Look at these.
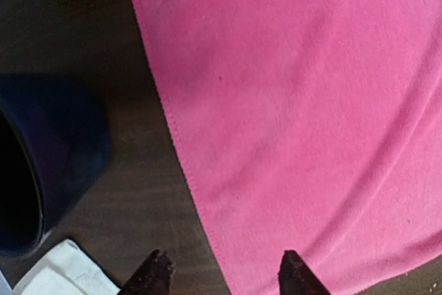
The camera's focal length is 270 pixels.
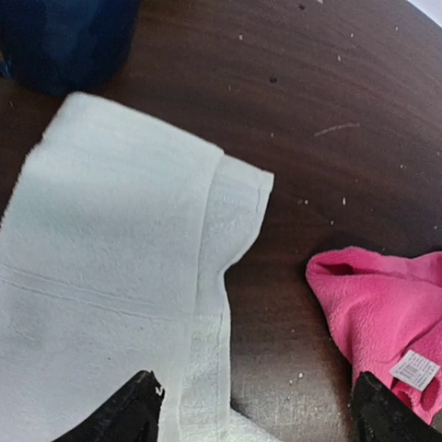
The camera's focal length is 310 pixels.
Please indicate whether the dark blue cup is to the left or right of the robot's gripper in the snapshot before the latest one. left
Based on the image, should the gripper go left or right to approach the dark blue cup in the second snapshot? left
